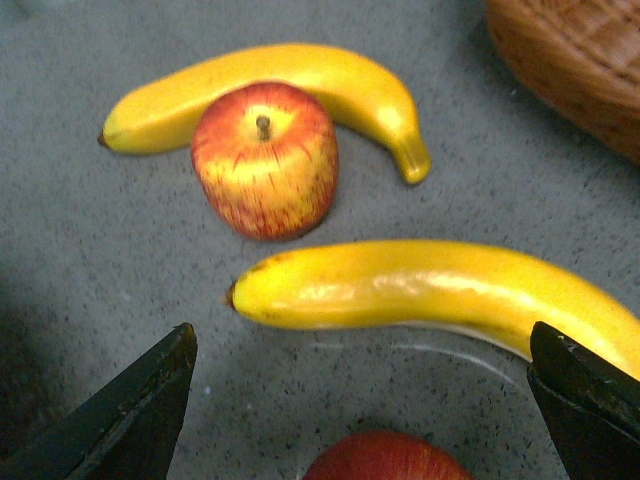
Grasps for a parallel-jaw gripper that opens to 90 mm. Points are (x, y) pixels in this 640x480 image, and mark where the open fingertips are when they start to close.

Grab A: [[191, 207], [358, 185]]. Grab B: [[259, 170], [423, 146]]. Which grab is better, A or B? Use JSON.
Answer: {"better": "A", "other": "finger_hits_object"}

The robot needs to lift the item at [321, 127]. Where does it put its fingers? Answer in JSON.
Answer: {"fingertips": [[187, 198], [356, 147]]}

